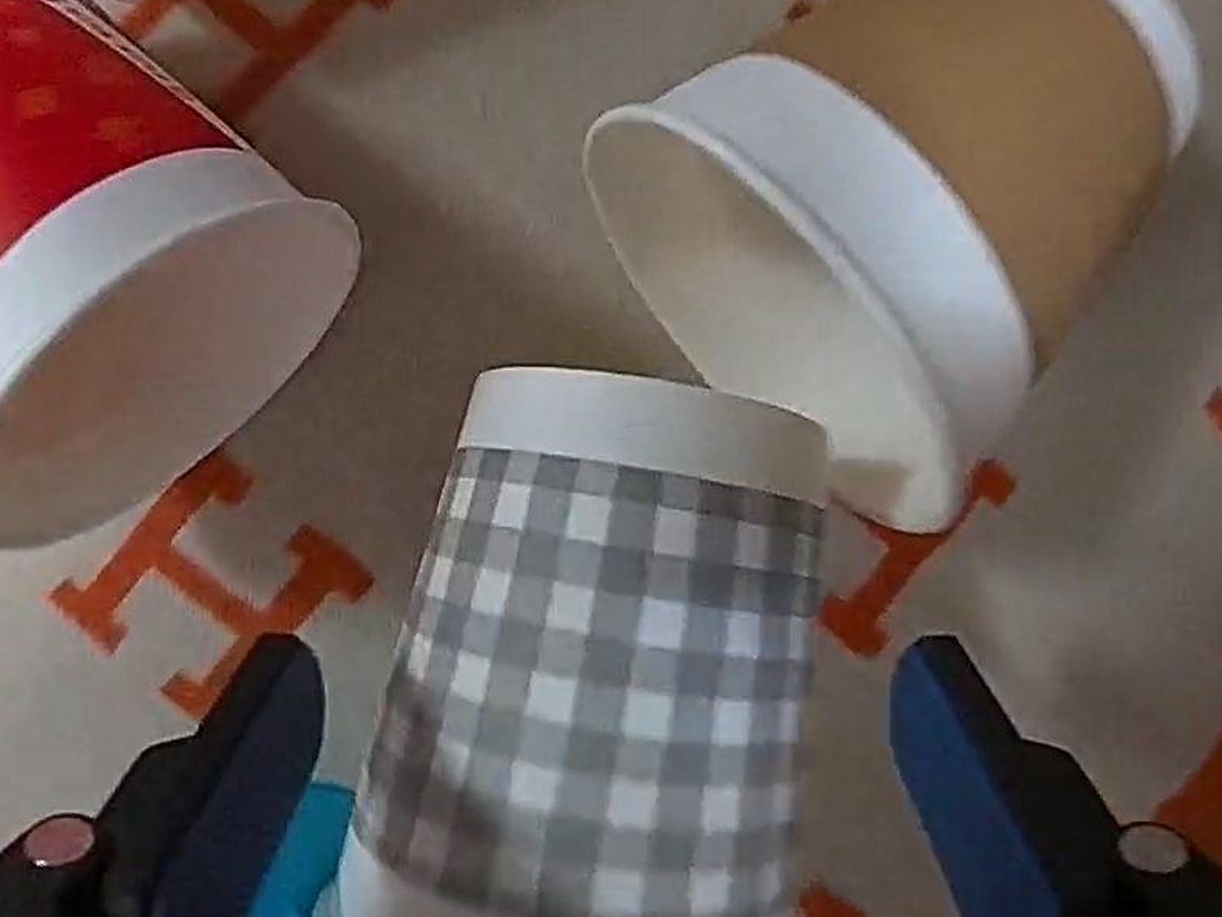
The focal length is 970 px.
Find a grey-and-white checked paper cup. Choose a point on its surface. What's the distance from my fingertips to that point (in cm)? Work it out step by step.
Where the fingertips would meet: pixel (591, 656), depth ≈ 13.1 cm
Grey-and-white checked paper cup: pixel (591, 739), depth ≈ 10.8 cm
Ahead = object depth - fingertip depth = 10.8 - 13.1 = -2.3 cm
Right of the fingertips ≈ 0.0 cm
Down from the fingertips ≈ 0.4 cm
Straight-line distance = √(ahead² + right² + down²) = √((-2.3)² + 0.0² + 0.4²) = 2.3 cm
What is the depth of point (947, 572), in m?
0.175
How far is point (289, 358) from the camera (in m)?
0.161
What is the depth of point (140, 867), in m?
0.072
